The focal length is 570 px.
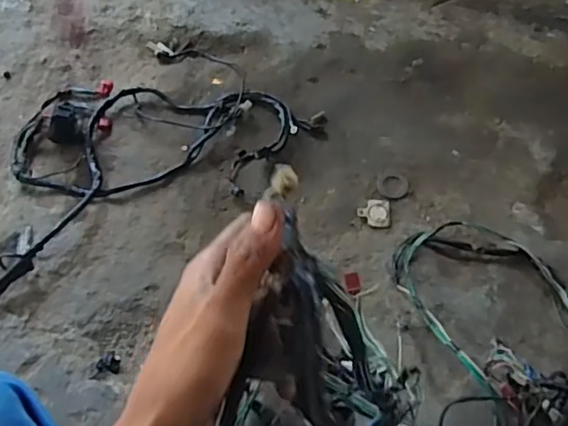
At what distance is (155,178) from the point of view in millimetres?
1021

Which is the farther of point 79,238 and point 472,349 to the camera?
point 79,238

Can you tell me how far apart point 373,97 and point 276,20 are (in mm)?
288

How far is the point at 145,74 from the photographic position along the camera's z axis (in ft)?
3.840

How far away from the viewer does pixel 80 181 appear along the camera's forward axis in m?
1.023

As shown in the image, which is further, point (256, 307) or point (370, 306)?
point (370, 306)

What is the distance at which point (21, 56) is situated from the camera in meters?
1.179

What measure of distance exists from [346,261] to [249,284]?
0.663 m

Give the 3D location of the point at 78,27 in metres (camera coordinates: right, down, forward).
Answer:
(-0.451, -0.409, 1.220)

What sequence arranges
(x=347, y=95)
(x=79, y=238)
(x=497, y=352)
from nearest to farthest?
1. (x=497, y=352)
2. (x=79, y=238)
3. (x=347, y=95)

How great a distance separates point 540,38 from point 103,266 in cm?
97.6

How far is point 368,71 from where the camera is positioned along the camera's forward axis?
44.64 inches

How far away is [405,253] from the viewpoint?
90.5 centimetres

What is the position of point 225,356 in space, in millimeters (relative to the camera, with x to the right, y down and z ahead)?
(-30, 72, 301)

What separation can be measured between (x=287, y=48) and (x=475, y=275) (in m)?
0.587

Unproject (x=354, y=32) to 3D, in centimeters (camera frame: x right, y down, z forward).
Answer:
(15.0, -38.4, 118.3)

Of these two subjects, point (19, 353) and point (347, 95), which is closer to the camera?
point (19, 353)

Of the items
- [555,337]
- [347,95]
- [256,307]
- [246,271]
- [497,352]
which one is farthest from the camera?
[347,95]

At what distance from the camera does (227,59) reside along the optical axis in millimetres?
1173

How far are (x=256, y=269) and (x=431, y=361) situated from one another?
2.075ft

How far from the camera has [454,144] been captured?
3.415 ft

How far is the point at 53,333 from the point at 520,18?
1.092 metres

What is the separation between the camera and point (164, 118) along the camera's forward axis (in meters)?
1.079
